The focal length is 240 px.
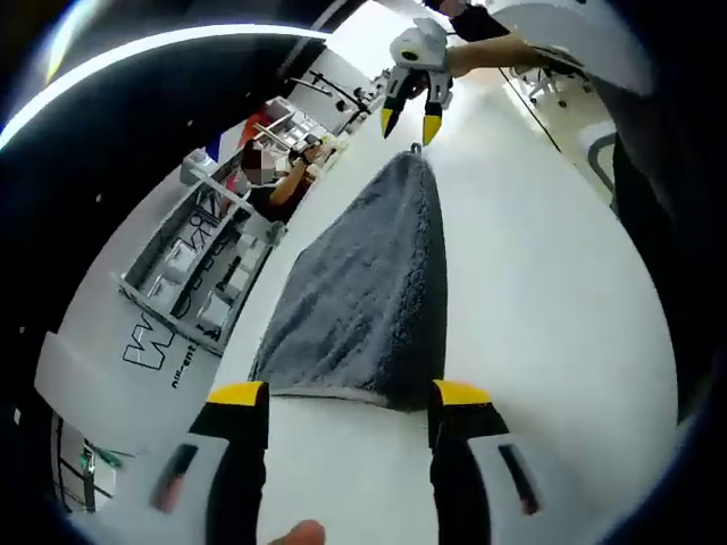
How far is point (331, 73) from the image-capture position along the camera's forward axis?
15.586ft

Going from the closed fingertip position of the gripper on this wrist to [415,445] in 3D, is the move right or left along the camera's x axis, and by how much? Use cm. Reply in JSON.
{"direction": "right", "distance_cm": 3.8}

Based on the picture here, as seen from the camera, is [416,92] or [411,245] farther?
[416,92]

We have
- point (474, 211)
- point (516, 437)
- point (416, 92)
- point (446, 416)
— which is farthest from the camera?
point (416, 92)

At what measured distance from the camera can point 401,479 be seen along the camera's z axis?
10.9cm

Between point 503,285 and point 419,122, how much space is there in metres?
0.516

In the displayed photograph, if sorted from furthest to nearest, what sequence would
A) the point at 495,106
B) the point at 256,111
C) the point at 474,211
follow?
the point at 256,111
the point at 495,106
the point at 474,211

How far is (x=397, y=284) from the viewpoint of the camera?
0.596ft

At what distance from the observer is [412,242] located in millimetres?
201

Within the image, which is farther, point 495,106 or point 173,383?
point 173,383

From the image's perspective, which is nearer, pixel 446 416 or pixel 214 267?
pixel 446 416

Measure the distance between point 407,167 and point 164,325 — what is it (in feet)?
9.610

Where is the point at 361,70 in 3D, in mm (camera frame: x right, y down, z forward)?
(75, -5405, 4600)

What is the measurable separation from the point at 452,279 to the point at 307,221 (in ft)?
2.435

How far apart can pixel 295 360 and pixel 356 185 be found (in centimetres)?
44.6

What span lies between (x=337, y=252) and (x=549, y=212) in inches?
10.67

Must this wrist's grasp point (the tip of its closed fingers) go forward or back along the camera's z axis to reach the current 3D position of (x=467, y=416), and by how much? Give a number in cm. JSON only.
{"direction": "back", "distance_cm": 5.1}

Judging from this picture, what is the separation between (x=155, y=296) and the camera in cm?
165.3

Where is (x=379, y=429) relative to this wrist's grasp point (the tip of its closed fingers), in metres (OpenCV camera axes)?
(0.018, 0.062, 0.024)

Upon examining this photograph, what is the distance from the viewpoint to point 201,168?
2.452 meters

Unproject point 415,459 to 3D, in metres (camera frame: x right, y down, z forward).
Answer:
(0.035, 0.113, 0.113)

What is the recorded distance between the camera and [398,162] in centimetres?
32.8

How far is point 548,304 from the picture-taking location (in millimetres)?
103

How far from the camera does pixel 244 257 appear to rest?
248.8 cm

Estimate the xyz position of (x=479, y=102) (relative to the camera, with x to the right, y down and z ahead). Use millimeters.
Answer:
(210, -301, 295)

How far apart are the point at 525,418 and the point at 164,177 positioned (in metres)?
4.327

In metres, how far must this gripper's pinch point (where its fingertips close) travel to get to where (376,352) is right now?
0.028
